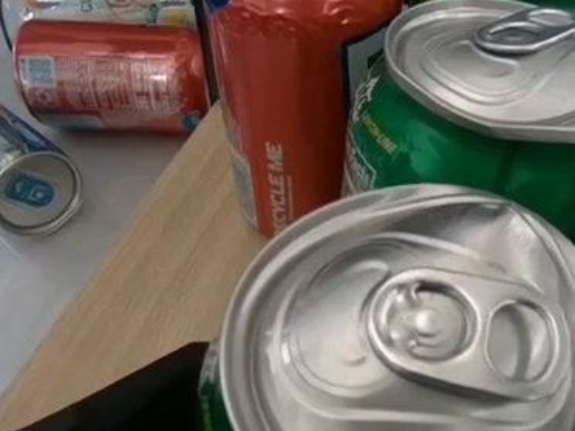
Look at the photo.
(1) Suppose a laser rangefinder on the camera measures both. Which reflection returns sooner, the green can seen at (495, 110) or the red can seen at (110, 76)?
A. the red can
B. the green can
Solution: B.
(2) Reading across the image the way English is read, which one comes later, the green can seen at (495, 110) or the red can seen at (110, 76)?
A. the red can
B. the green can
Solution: B.
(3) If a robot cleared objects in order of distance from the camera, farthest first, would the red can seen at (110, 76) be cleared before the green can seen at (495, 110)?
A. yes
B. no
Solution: A.
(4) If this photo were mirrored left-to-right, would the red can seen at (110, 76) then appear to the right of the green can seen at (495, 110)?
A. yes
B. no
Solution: A.
